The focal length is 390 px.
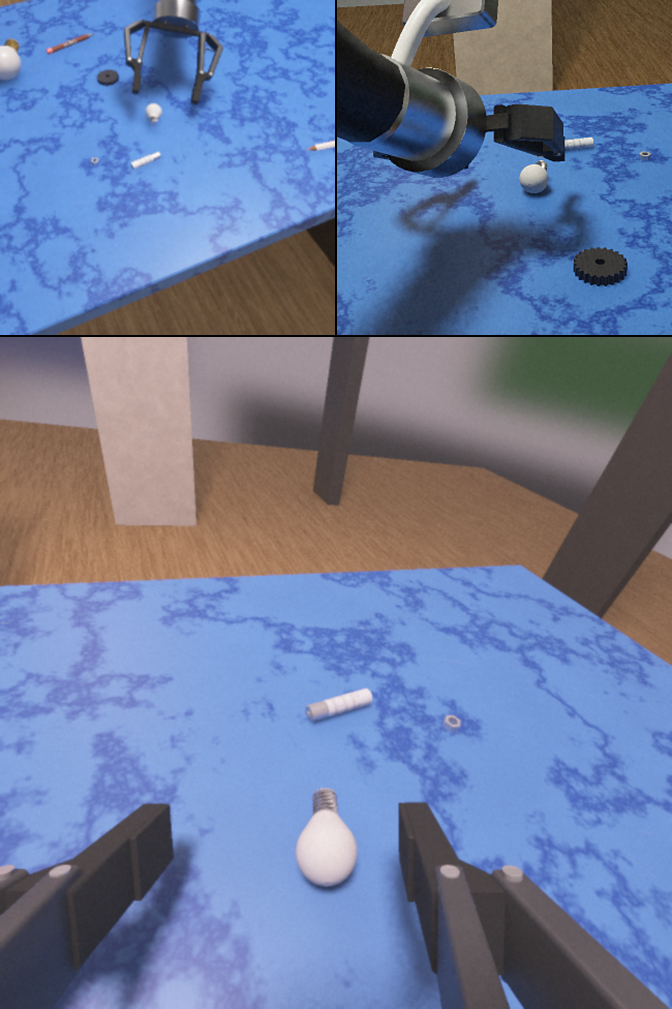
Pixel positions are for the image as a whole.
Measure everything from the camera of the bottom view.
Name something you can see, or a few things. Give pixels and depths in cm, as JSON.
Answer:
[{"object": "battery", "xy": [337, 705], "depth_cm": 24.0}, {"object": "nut", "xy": [453, 721], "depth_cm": 25.9}, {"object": "bulb", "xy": [325, 844], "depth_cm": 15.7}]

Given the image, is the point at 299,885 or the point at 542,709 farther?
the point at 542,709

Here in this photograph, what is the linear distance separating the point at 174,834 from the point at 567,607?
44.3cm

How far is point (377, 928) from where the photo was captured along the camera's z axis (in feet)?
0.527

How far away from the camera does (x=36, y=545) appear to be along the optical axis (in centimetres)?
187.3

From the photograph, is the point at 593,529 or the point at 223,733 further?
the point at 593,529

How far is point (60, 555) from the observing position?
1840 millimetres

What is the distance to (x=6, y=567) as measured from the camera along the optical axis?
1.698 metres

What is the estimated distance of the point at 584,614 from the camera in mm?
427

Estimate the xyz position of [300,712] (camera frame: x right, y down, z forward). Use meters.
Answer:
(-0.022, 0.024, 0.243)

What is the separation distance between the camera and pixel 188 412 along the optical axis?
1.970 m

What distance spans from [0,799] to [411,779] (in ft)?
0.641

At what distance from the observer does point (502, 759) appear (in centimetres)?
24.4

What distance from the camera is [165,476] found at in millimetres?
2117

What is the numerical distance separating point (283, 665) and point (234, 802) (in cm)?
10.9

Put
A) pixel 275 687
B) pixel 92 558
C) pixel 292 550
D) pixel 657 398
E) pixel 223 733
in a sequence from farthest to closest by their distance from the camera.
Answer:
pixel 292 550 → pixel 92 558 → pixel 657 398 → pixel 275 687 → pixel 223 733

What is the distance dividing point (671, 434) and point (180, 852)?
1.622m

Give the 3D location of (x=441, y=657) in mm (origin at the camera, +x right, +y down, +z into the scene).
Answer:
(86, -12, 316)
